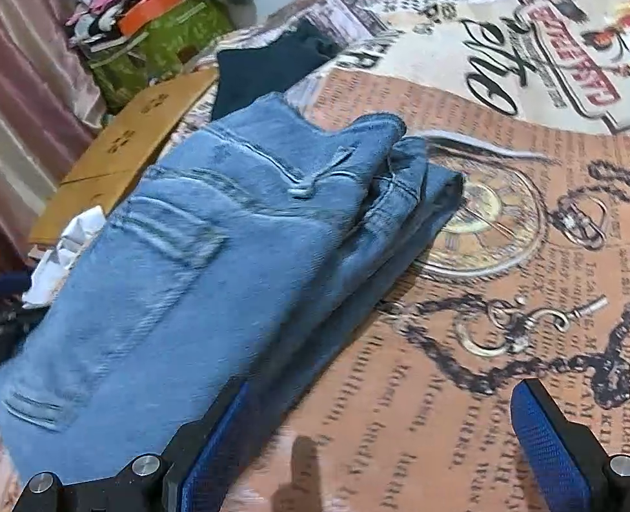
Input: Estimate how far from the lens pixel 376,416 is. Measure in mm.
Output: approx. 153 millimetres
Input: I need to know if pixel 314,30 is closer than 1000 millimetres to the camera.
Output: yep
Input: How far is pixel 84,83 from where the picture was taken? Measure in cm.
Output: approx. 157.7 centimetres
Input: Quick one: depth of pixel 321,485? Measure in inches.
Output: approx. 5.2 inches
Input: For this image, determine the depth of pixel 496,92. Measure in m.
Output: approx. 0.338 metres
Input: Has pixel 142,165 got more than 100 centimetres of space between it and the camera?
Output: nope
